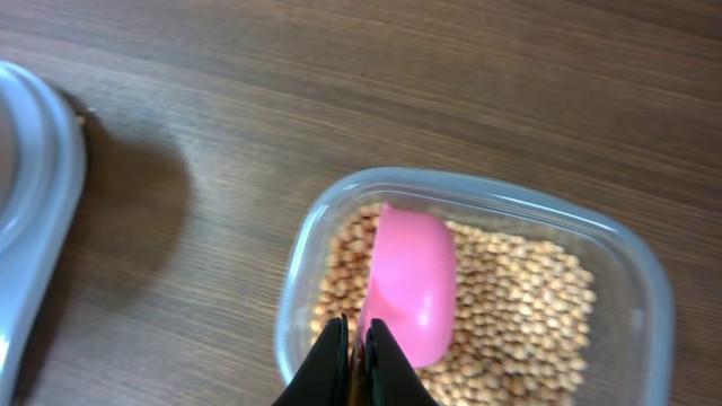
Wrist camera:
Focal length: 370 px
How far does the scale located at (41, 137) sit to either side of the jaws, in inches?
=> 7.6 inches to the left
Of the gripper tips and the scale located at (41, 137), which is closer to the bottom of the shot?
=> The gripper tips
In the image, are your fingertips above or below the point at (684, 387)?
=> Above
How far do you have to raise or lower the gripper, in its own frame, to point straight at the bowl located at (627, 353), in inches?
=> 2.1 inches down
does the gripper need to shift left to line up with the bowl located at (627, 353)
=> No
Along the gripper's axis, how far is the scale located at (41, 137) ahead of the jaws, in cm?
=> Around 14.2 centimetres
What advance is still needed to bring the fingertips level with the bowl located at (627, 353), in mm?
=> Around 45 millimetres
